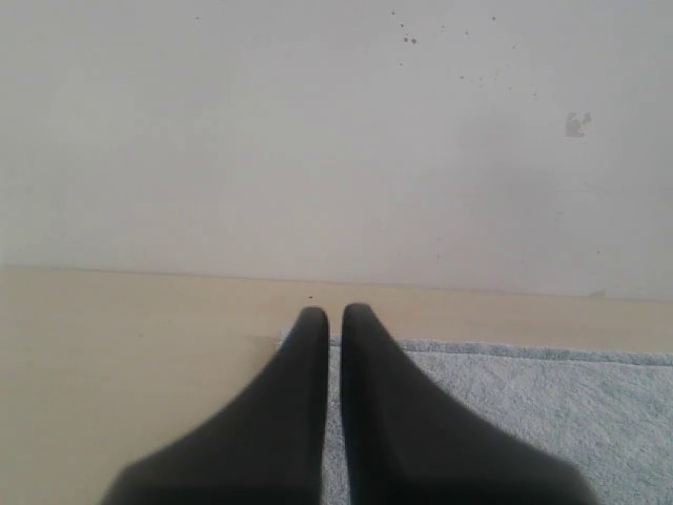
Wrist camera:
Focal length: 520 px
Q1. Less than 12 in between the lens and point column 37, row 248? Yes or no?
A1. No

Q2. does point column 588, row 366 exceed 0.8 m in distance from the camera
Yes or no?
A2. No

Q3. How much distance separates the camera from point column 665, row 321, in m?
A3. 0.644

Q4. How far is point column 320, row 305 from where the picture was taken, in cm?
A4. 63.8

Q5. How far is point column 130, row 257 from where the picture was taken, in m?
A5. 0.696

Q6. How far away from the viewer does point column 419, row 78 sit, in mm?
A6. 604

